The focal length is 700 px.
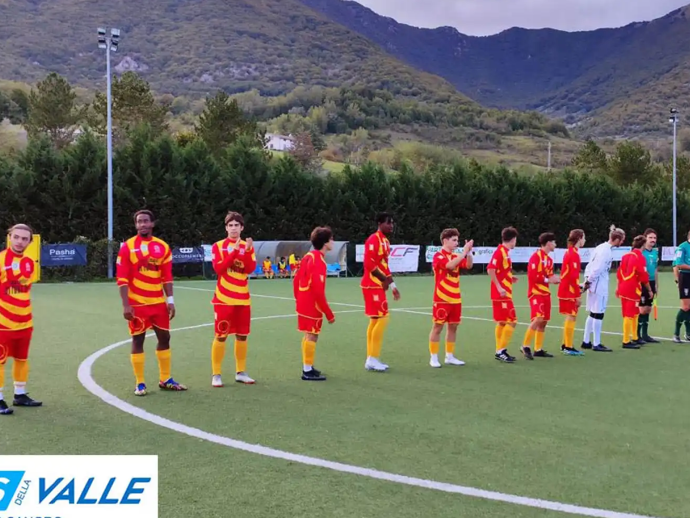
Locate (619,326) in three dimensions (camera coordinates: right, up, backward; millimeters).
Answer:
(5541, -1370, -13760)

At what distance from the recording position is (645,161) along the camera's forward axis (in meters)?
60.5

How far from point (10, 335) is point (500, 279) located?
6091 mm

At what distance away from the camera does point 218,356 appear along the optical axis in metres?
7.91

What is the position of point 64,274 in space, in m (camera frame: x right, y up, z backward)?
(-11.64, -0.64, -29.57)

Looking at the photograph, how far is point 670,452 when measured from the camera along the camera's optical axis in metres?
5.40

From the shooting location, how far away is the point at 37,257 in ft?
93.2

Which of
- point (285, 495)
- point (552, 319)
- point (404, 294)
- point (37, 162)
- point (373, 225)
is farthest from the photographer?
point (373, 225)

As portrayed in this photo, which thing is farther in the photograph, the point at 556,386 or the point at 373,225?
the point at 373,225

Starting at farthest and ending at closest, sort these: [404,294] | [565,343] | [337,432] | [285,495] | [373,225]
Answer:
[373,225], [404,294], [565,343], [337,432], [285,495]

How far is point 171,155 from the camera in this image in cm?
3451

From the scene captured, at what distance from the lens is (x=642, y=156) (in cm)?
6059

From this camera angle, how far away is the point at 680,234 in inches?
1961

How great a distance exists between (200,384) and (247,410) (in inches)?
56.9

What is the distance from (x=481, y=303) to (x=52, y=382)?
12920 mm

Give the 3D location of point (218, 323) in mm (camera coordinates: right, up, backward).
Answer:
(-1407, -716, -7835)

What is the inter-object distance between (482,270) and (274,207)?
11842 millimetres

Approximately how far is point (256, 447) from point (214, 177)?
3039cm

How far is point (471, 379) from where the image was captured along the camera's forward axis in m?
8.40

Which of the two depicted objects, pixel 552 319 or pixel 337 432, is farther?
pixel 552 319

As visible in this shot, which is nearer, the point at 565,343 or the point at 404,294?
the point at 565,343

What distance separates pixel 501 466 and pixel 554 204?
4068 centimetres

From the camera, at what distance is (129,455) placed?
527 centimetres
